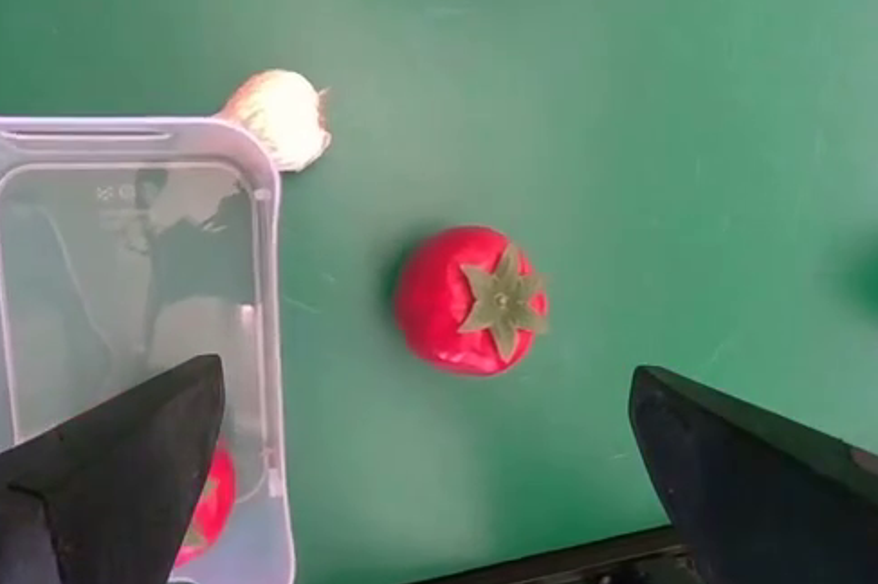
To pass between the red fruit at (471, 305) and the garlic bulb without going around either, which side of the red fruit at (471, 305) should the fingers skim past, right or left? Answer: Left.
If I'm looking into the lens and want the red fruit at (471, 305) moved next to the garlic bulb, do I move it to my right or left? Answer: Right.
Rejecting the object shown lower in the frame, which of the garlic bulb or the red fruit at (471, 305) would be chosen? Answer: The garlic bulb.
